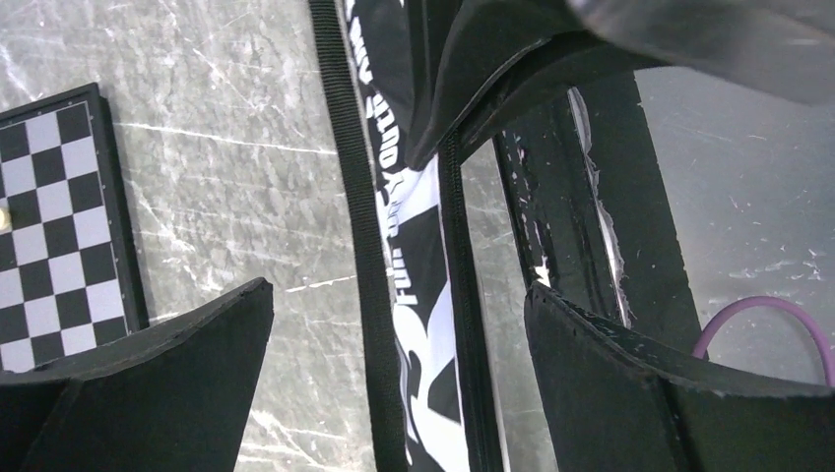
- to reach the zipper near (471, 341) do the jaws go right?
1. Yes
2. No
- 1.
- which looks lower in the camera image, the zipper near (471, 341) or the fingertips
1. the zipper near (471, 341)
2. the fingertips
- 1.
